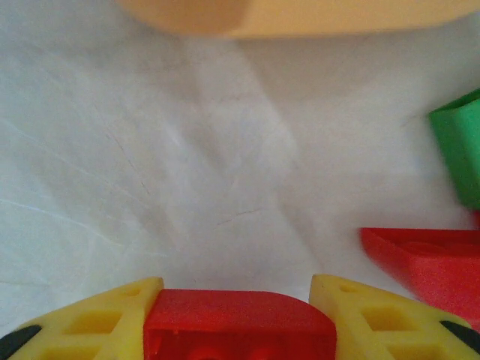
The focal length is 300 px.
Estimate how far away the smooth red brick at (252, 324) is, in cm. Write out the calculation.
Actual size ≈ 4.4 cm
Endpoints: (145, 324), (333, 324)
Size in pixels = 333 − 145 = 188 px
Depth = focal length × actual size / size in pixels = 300 × 4.4 / 188 = 7.0 cm
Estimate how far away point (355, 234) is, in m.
0.111
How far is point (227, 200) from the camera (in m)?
0.107
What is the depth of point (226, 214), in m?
0.108
